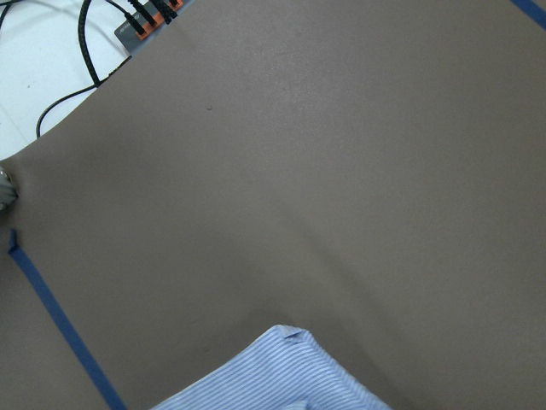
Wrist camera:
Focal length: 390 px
Which sits further from the lens, pixel (194, 16) or pixel (345, 251)?
1: pixel (345, 251)
2: pixel (194, 16)

2

Estimate how far from the lens pixel (368, 282) is.
1: 10.4 inches
2: 5.7 inches

1

What distance separates pixel (434, 217) from the camera?
1: 10.4 inches
2: 5.2 inches

1

